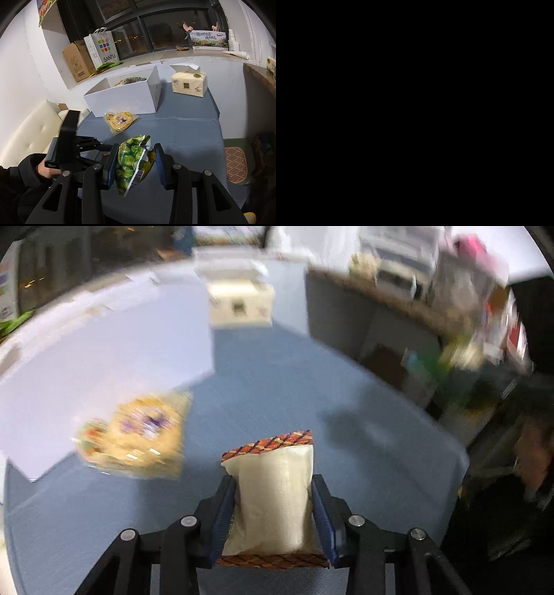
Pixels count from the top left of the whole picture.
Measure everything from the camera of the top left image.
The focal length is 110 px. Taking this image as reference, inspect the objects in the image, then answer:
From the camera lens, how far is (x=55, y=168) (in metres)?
0.133

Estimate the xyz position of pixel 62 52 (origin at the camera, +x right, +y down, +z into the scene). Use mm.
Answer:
(-743, -675, 704)

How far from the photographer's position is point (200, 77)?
11.65 inches

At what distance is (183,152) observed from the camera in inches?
8.37

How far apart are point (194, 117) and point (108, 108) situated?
11.96 inches

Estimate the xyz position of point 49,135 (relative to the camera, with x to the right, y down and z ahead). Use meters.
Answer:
(-1.066, 0.207, 0.963)

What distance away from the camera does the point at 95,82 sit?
693 mm

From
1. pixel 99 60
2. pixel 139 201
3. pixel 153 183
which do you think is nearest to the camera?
pixel 139 201

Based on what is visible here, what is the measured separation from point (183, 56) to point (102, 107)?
18.22 inches

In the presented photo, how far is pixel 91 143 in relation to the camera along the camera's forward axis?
227 mm

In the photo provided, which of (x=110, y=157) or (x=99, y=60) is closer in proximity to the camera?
(x=110, y=157)

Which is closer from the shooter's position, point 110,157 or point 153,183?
point 110,157

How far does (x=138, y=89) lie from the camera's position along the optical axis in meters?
0.307

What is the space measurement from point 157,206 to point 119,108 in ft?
1.068

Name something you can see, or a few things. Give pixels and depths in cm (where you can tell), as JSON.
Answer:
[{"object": "cardboard box", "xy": [78, 60], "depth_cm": 75.1}, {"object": "open white box", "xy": [124, 99], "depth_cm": 34.8}, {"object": "cream sofa", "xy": [31, 131]}, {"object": "yellow bag", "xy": [120, 121], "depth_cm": 34.4}, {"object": "tissue pack", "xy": [189, 84], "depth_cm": 33.6}, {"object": "paper bag", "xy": [103, 48], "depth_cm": 82.2}]

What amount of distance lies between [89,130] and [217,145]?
429 mm

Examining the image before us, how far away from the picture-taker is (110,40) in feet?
2.808

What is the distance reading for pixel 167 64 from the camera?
457mm
